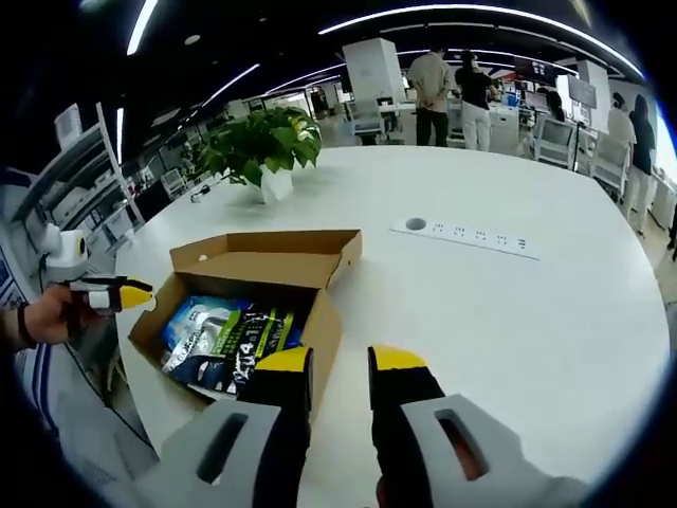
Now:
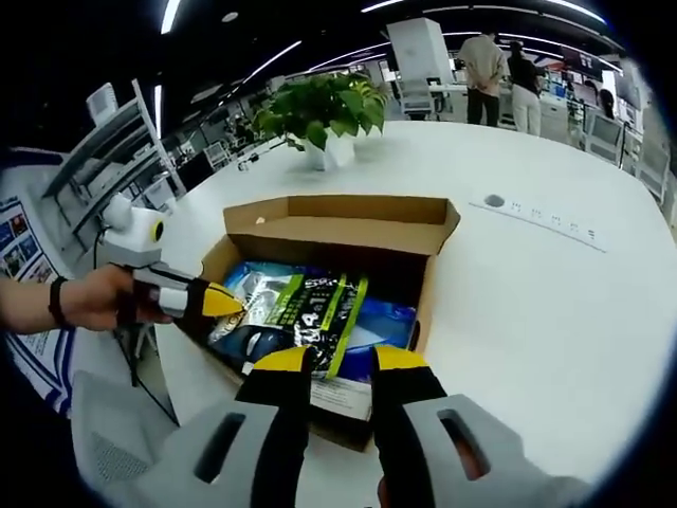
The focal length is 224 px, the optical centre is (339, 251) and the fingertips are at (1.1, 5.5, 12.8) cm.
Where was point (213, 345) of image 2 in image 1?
[170, 373]
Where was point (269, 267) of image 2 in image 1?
[209, 300]
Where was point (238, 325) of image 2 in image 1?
[189, 355]
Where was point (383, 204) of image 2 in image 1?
[306, 239]
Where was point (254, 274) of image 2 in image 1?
[197, 307]
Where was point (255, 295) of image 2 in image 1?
[201, 329]
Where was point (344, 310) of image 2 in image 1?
[273, 339]
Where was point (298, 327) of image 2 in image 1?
[238, 355]
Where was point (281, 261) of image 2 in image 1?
[219, 295]
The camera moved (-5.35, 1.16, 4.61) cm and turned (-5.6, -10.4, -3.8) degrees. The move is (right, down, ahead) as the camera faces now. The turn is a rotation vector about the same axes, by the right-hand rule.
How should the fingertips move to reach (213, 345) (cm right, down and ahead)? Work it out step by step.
In image 1: (170, 373)
Lens distortion: too large to triangulate
Estimated depth ≈ 19.3 cm
Right of the camera ≈ -13.3 cm
Down from the camera ≈ 9.9 cm
Offset = (right, down, depth) − fingertips = (-13.3, 9.9, 19.3) − (1.1, 5.5, 12.8) = (-14.4, 4.4, 6.5) cm
Between the fingers? no
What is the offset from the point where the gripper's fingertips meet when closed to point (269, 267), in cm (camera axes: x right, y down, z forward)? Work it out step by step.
In image 1: (209, 300)
Lens distortion: too large to triangulate
Estimated depth ≈ 29.6 cm
Right of the camera ≈ -9.7 cm
Down from the camera ≈ 2.2 cm
Offset = (right, down, depth) − fingertips = (-9.7, 2.2, 29.6) − (1.1, 5.5, 12.8) = (-10.8, -3.3, 16.8) cm
Between the fingers? no
